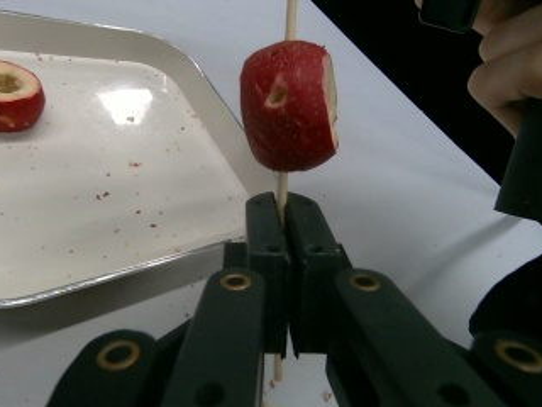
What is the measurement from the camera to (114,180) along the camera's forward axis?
0.158 metres

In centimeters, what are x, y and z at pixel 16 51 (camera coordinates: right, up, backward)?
(-13.0, 7.8, -17.7)

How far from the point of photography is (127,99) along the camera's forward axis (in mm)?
197

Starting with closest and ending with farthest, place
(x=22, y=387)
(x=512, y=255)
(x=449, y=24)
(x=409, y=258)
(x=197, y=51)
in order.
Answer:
(x=22, y=387) → (x=449, y=24) → (x=409, y=258) → (x=197, y=51) → (x=512, y=255)

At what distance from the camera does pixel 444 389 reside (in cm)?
4.8

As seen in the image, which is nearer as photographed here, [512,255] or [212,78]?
[212,78]

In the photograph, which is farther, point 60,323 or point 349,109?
point 349,109

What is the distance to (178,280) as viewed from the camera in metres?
0.148

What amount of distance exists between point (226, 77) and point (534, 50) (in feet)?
0.666

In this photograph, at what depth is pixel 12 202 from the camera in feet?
0.421

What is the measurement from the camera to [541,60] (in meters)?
0.107

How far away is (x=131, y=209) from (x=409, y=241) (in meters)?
0.184

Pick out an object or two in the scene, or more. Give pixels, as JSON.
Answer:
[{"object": "red apple chunk", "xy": [285, 105]}, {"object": "thin wooden skewer", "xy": [292, 19]}]

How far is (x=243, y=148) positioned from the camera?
0.202 meters

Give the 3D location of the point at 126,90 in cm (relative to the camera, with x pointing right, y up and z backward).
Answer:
(-8.2, 6.4, -20.1)

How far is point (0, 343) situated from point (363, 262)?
0.175 metres

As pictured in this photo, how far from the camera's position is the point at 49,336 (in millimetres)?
112

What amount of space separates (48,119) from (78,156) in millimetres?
25
